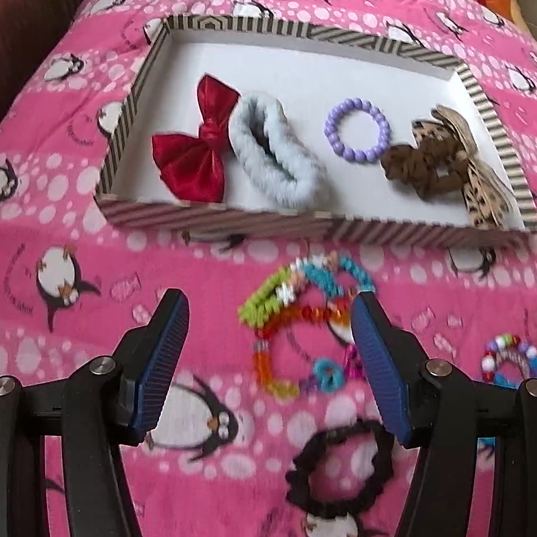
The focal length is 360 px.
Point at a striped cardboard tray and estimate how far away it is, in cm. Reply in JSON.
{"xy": [215, 222], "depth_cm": 21.4}
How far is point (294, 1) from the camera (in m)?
0.391
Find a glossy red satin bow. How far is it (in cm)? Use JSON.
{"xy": [194, 143], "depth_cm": 24.0}
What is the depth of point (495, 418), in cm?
6.1
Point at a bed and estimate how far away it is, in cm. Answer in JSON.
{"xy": [3, 253], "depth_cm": 20.1}
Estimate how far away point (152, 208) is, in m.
0.201
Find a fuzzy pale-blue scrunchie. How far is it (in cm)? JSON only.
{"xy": [275, 152], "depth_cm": 21.5}
